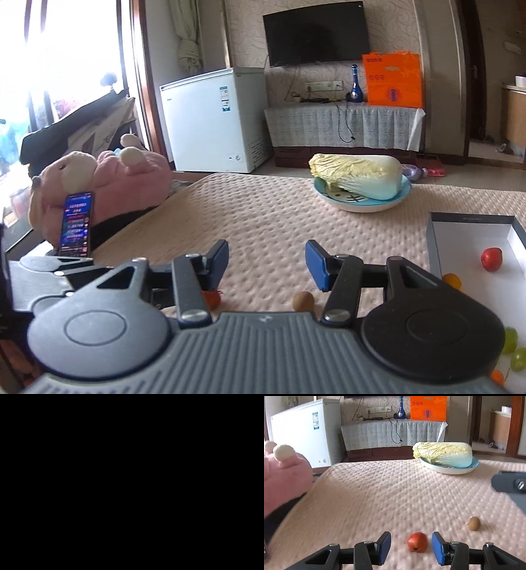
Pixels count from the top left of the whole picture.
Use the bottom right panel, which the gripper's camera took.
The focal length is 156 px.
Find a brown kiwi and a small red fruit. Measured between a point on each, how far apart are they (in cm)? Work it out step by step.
Brown kiwi: at (474, 523), depth: about 26.0 cm
Small red fruit: at (417, 544), depth: about 21.6 cm
Gap in the image plane: about 10.5 cm
Depth gap = 26.0 - 21.6 = 4.4 cm
Total distance = sqrt(gap in the image plane^2 + depth gap^2) = sqrt(10.5^2 + 4.4^2) = 11.4 cm
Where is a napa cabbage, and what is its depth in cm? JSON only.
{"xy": [443, 454], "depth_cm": 47.2}
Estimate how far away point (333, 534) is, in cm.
25.3
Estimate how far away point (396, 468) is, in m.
0.501
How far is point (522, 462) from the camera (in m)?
2.226
